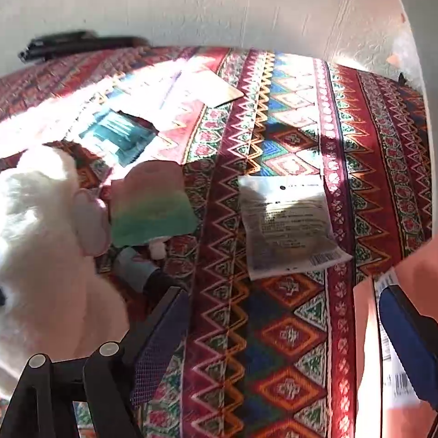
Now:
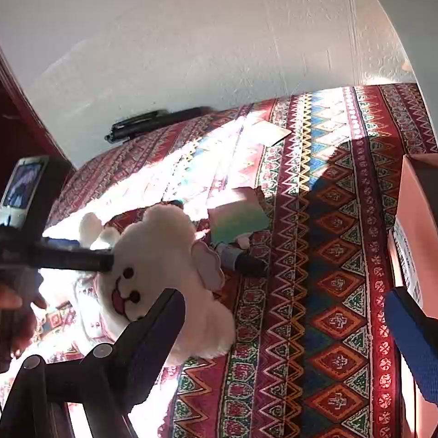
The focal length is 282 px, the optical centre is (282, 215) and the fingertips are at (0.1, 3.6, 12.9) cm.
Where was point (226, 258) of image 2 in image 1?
[131, 276]
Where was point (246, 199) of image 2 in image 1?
[168, 180]
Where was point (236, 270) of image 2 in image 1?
[144, 292]
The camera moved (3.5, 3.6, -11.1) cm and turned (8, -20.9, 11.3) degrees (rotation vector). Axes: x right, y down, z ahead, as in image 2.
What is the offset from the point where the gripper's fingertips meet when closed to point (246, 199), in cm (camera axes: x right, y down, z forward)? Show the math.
Same point in image 1: (168, 180)
Lens distortion: small
With the camera's turn undone = (168, 180) rotated by (-8, 20.9, -11.3) degrees = (276, 232)
Shift in y = 232 - 199 = 33 px
Pixels from centre = 232 - 215 = 17 px
Depth = (focal length * move down - pixels from centre * move ahead) / shift = (282 * 3.6 - 17 * (-11.1)) / 33 = (1015.2 - (-188.7)) / 33 = 1203.9 / 33 = 36.5 cm
Right of the camera = (x - centre x) * depth / focal length = (246 - 282) * 36.5 / 282 = -4.7 cm
Down from the camera = (y - centre y) * depth / focal length = (199 - 215) * 36.5 / 282 = -2.1 cm
From the fingertips = (right, down, depth) - fingertips = (-4.7, -2.1, 36.5) - (0.1, 3.6, 12.9) = (-4.8, -5.7, 23.6) cm
Is that point where the fingertips would close? no
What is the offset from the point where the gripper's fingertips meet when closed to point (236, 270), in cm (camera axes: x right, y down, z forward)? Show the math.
Same point in image 1: (144, 292)
Lens distortion: too large to triangulate
Depth: about 30.6 cm
Right of the camera: about -5.1 cm
Down from the camera: about 6.1 cm
From the fingertips = (right, down, depth) - fingertips = (-5.1, 6.1, 30.6) - (0.1, 3.6, 12.9) = (-5.2, 2.5, 17.7) cm
Is that point where the fingertips would close? no
